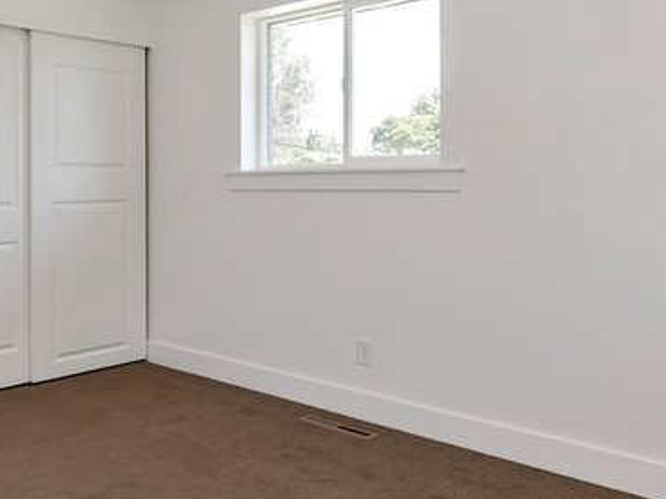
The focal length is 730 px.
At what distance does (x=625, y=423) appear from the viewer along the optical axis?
2.94m

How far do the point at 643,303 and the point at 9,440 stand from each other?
2802 mm

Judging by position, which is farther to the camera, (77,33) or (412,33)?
(77,33)

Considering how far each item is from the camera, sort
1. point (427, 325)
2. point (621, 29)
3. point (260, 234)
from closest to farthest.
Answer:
point (621, 29) → point (427, 325) → point (260, 234)

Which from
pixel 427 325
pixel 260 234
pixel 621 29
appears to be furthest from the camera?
pixel 260 234

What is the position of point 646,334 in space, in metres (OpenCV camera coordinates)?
(1.19, 0.31, 2.86)

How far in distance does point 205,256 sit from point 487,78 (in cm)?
211

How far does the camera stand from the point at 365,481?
2989mm

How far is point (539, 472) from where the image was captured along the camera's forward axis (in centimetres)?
312

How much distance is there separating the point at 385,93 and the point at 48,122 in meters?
2.04

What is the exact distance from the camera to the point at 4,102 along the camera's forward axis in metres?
4.03

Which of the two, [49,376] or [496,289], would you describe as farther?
[49,376]

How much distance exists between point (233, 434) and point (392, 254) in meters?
1.14

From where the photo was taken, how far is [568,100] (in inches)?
117

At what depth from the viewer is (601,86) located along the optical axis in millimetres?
2884

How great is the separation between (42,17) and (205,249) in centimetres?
167

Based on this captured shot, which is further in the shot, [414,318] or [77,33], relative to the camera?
[77,33]

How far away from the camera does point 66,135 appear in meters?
4.34

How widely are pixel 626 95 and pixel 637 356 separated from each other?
3.31ft

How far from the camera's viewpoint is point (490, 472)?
311 cm

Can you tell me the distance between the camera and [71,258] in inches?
175

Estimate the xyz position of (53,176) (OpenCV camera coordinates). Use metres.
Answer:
(-1.69, -0.46, 4.30)

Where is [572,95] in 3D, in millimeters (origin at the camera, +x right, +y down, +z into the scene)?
(973, -646, 2961)
